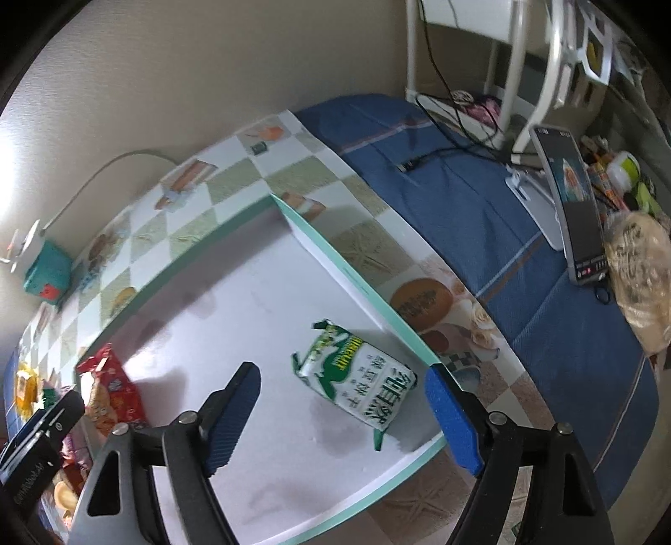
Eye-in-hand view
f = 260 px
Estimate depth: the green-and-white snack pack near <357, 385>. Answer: I'd say 141 mm.
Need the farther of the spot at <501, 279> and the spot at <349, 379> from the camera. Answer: That's the spot at <501, 279>.
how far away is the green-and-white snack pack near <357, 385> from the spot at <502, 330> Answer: 123 mm or so.
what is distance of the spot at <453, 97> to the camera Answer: Looks like 375 mm.
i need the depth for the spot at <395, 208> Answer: Around 231 mm.
